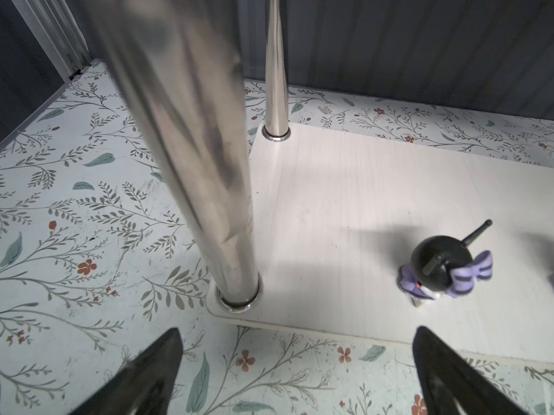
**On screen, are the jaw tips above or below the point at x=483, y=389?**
above

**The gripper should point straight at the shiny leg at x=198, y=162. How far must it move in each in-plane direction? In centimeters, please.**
left by 2.4 / up by 7.1

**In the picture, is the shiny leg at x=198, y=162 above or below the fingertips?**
above

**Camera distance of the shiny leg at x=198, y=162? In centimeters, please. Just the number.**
5.7

